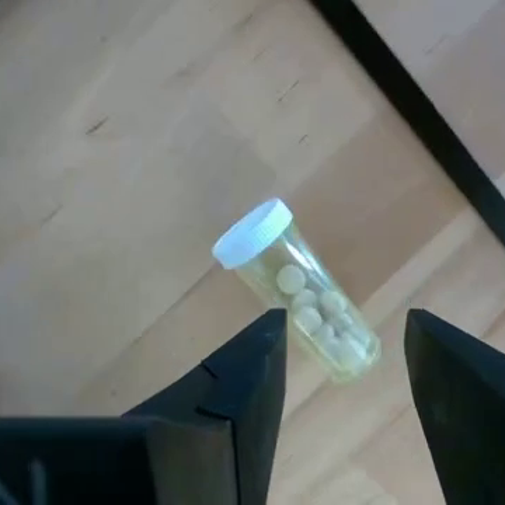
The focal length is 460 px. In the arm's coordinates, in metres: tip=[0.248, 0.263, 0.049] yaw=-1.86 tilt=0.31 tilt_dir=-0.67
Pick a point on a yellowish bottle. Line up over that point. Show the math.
Yellowish bottle: at (298, 292)
Where the gripper would land: (320, 307)
Gap right in the picture ≈ -0.007 m
Gap up in the picture ≈ 0.005 m
Picture right, in the arm's axes = (cos(yaw), sin(yaw)) = (cos(-1.86), sin(-1.86)) = (-0.285, -0.958)
Picture up, in the arm's axes = (-sin(yaw), cos(yaw)) = (0.958, -0.285)
Move = gap right × picture right + gap up × picture up = -0.007 × (-0.285, -0.958) + 0.005 × (0.958, -0.285) = (0.007, 0.005) m
Goal = tip + move = (0.248, 0.263) + (0.007, 0.005) = (0.255, 0.268) m
Length of the move = √(0.007² + 0.005²) = 0.009 m
Lined up before moving (within 0.02 m)? 0.009 < 0.02, so yes
